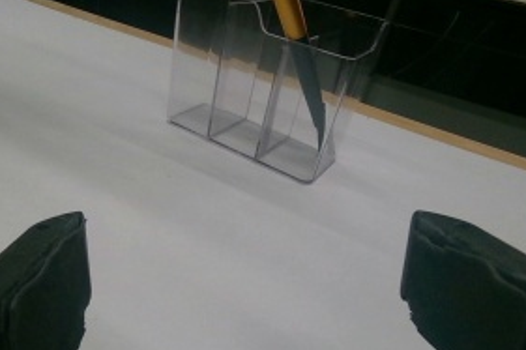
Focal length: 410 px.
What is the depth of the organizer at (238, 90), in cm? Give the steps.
True size ≈ 12.9 cm
Opposite edges: (172, 53), (351, 103)
Size in the image = √((351 − 172)² + (103 − 53)²) = 186 px
Distance from the camera = focal length × true size ÷ size in the image = 410 × 12.9 ÷ 186 = 28.4 cm
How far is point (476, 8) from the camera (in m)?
1.009
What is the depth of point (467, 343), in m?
0.077
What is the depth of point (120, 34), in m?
0.504
